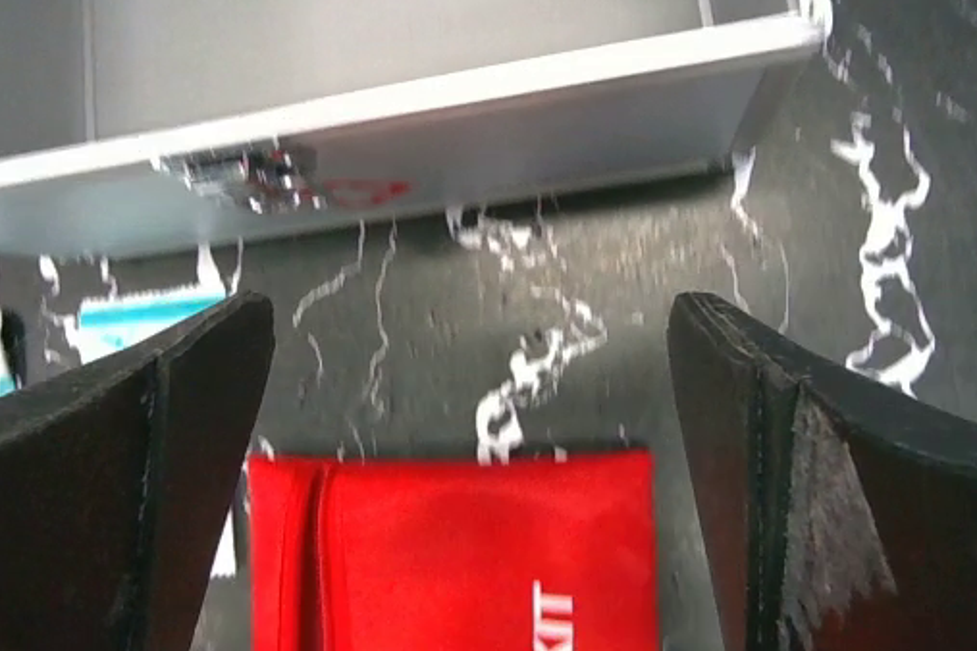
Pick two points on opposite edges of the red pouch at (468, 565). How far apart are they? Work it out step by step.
Actual size ~ 13.2 cm
Edges: (253, 570), (654, 562)
Apparent size = sqrt((654 - 253)**2 + (570 - 562)**2) = 401 px
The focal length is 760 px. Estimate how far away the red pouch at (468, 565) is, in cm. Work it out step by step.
Distance from the camera = focal length * actual size / apparent size = 760 * 13.2 / 401 = 25.0 cm
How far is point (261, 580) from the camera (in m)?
0.250
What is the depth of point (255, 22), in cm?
29.6
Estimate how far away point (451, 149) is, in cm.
18.6
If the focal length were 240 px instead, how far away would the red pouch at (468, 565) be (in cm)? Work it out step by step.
Distance from the camera = focal length * actual size / apparent size = 240 * 13.2 / 401 = 7.9 cm
